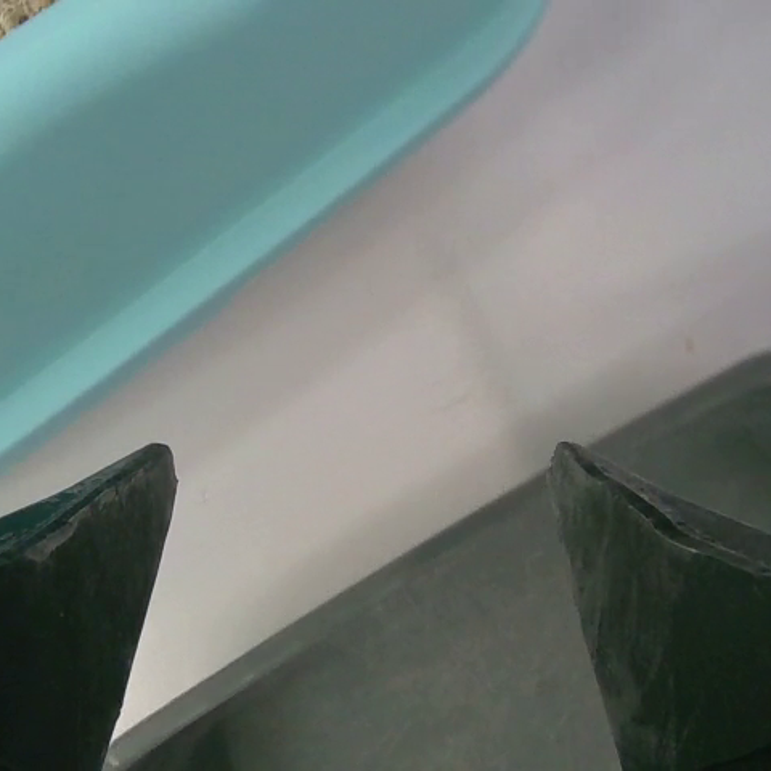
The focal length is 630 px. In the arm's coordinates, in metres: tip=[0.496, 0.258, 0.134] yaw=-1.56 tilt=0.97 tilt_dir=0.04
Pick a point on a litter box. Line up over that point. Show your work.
Litter box: pixel (58, 212)
Where the gripper would land: (371, 445)
Error right in the image ≈ -0.066 m
Error up in the image ≈ 0.055 m
Image right, in the arm's axes = (cos(yaw), sin(yaw)) = (cos(-1.56), sin(-1.56)) = (0.011, -1.000)
Image up, in the arm's axes = (-sin(yaw), cos(yaw)) = (1.000, 0.011)
Move = error right × image right + error up × image up = -0.066 × (0.011, -1.000) + 0.055 × (1.000, 0.011) = (0.054, 0.067) m
New position = tip + move = (0.496, 0.258) + (0.054, 0.067) = (0.550, 0.325) m
Distance to move = √(0.054² + 0.067²) = 0.086 m
Lined up before the move (within 0.02 m)? 0.086 ≥ 0.02, so no
